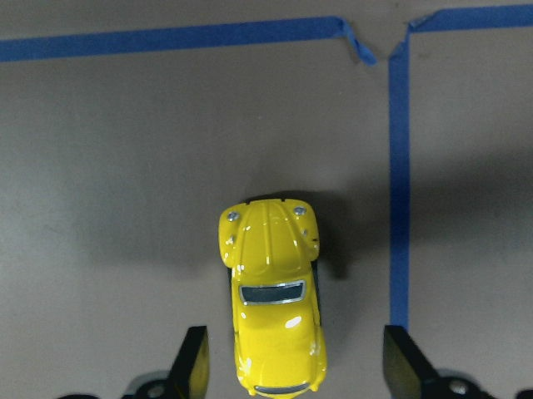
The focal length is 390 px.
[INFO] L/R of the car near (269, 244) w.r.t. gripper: left
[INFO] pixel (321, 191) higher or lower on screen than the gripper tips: higher
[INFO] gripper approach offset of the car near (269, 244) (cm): 2
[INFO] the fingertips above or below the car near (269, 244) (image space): below
